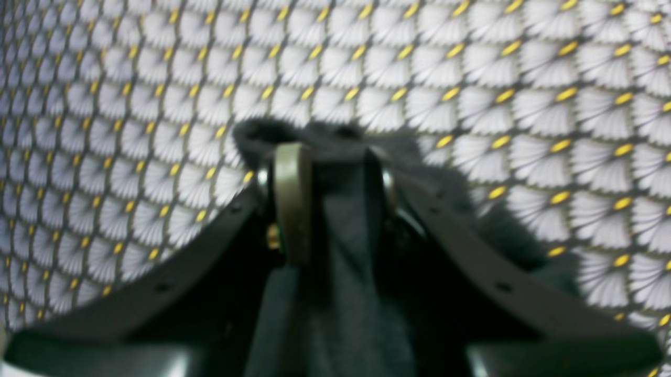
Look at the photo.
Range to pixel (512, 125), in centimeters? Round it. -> 15 cm
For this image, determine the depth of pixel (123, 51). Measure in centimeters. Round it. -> 21 cm
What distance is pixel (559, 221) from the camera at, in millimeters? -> 141 mm
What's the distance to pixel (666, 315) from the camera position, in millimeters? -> 126 mm
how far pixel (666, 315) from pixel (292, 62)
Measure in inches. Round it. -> 9 in
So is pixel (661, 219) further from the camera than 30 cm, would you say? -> No
